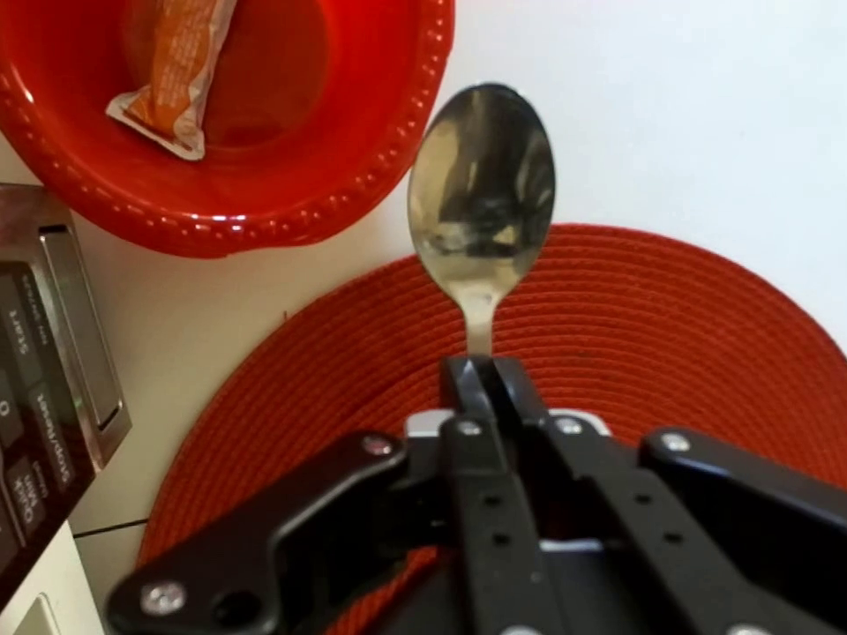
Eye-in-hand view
(1) When you look at this photo, can you tell me which of the two, the bowl or the mat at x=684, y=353, is positioned farther away from the camera that took it?
Solution: the mat
(2) How wide does the spoon measure?
Solution: 3.8 centimeters
(3) How far into the scene is the spoon, counting from the camera?
Solution: 16.5 centimeters
